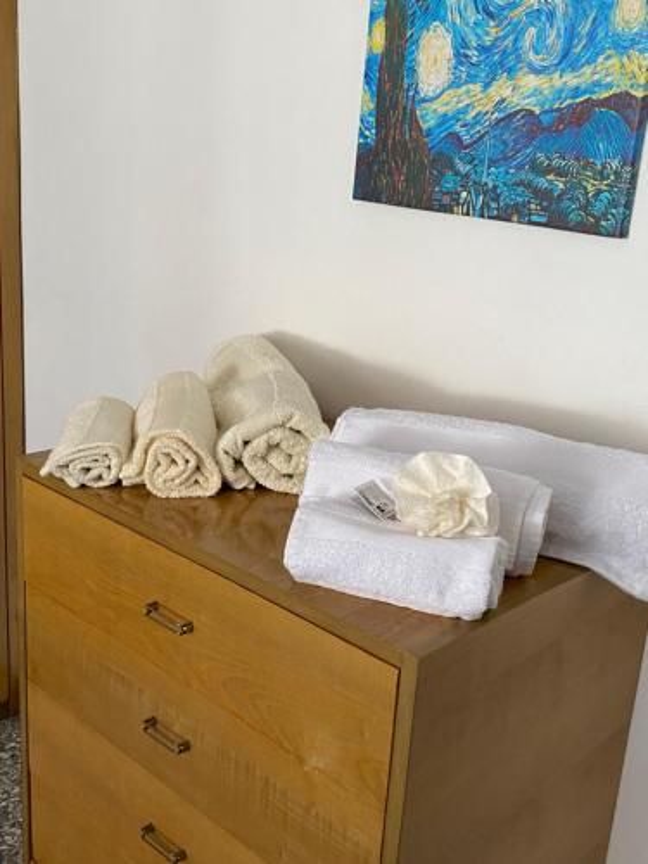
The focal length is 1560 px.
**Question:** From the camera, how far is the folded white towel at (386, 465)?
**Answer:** 2.09 m.

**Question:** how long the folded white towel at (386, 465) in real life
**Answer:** 0.32 m.

